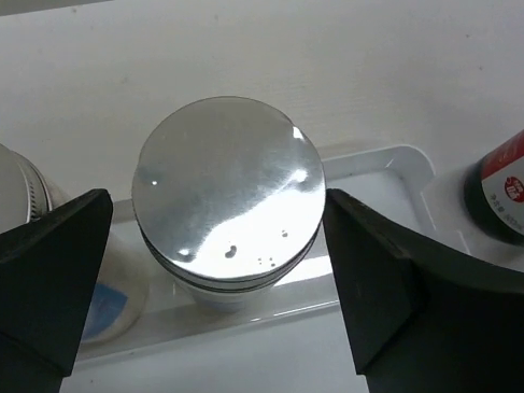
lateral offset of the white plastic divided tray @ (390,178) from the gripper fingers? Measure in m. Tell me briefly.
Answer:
0.115 m right, approximately.
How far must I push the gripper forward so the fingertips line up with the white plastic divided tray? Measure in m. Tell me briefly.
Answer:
Roughly 0.085 m ahead of the tips.
